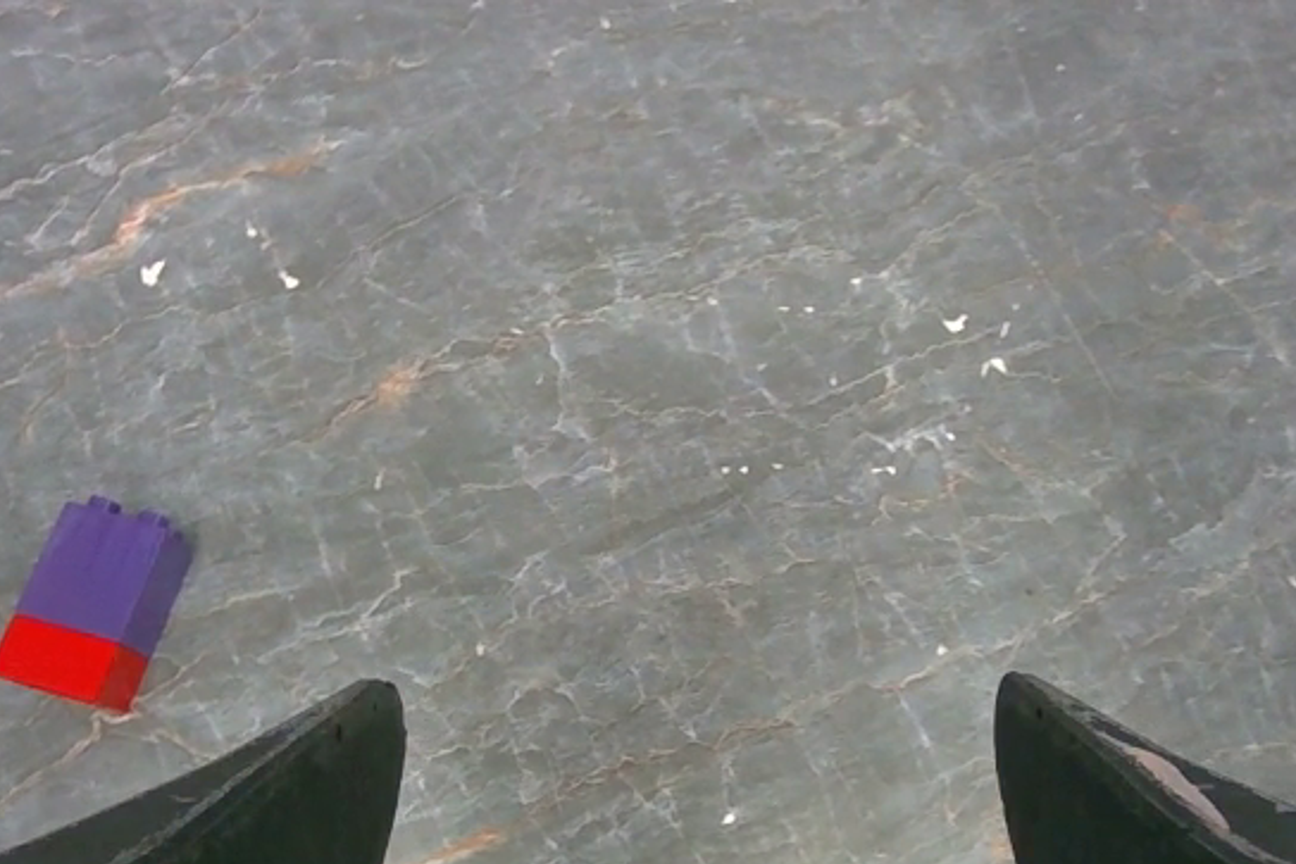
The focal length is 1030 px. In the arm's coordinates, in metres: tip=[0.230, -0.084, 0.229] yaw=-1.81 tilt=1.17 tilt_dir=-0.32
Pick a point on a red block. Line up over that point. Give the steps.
Red block: at (55, 660)
Where the gripper would land: (582, 801)
Error right in the image ≈ -0.161 m
Error up in the image ≈ 0.039 m
Image right, in the arm's axes = (cos(yaw), sin(yaw)) = (cos(-1.81), sin(-1.81)) = (-0.237, -0.972)
Image up, in the arm's axes = (-sin(yaw), cos(yaw)) = (0.972, -0.237)
Move = error right × image right + error up × image up = -0.161 × (-0.237, -0.972) + 0.039 × (0.972, -0.237) = (0.076, 0.147) m
New position = tip + move = (0.230, -0.084) + (0.076, 0.147) = (0.306, 0.063) m
Length of the move = √(0.076² + 0.147²) = 0.165 m
Lined up before the move (within 0.02 m)? 0.165 ≥ 0.02, so no
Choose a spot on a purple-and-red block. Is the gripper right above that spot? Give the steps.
Purple-and-red block: at (106, 581)
Where the gripper would land: (582, 801)
Error right in the image ≈ -0.149 m
Error up in the image ≈ 0.063 m
Image right, in the arm's axes = (cos(yaw), sin(yaw)) = (cos(-1.81), sin(-1.81)) = (-0.237, -0.972)
Image up, in the arm's axes = (-sin(yaw), cos(yaw)) = (0.972, -0.237)
Move = error right × image right + error up × image up = -0.149 × (-0.237, -0.972) + 0.063 × (0.972, -0.237) = (0.097, 0.130) m
New position = tip + move = (0.230, -0.084) + (0.097, 0.130) = (0.327, 0.046) m
Length of the move = √(0.097² + 0.130²) = 0.162 m
Lined up (within 0.02 m)? 0.162 ≥ 0.02, so no
